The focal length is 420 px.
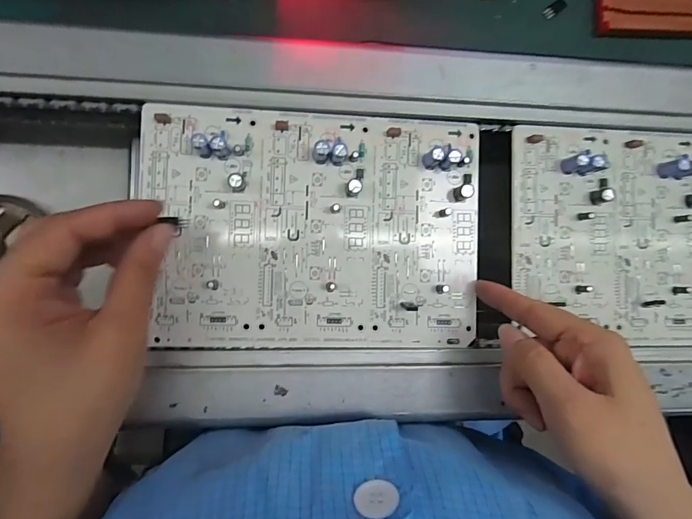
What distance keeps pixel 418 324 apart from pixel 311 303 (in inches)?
2.96

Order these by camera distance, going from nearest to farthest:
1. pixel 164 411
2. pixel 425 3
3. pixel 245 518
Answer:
pixel 245 518
pixel 164 411
pixel 425 3

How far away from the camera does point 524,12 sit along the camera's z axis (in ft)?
0.969

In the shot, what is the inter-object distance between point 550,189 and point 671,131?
0.101 m

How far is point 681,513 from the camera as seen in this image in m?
0.209

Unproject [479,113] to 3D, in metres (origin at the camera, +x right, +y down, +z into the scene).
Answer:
(0.092, -0.102, 0.291)

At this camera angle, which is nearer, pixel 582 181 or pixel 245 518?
pixel 245 518

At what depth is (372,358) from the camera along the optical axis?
28.3 centimetres

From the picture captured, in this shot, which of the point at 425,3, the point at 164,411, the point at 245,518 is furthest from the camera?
the point at 425,3

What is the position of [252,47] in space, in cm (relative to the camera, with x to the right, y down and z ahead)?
(-6.2, -14.0, 27.3)

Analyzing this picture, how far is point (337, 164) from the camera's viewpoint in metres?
0.285

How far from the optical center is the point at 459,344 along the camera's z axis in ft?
0.976

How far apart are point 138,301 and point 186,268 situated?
7.9cm

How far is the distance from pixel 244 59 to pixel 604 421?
29.4 cm

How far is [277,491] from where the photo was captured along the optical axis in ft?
0.649

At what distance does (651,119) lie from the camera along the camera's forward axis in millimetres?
303

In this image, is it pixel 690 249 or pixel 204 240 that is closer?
pixel 204 240

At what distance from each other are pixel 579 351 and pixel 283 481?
0.167 m

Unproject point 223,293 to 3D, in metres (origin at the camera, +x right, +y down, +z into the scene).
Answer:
(-0.081, 0.023, 0.278)

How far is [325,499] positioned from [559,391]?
126 mm

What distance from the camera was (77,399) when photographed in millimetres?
174

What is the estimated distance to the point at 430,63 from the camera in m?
0.289

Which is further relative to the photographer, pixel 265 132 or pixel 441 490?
pixel 265 132
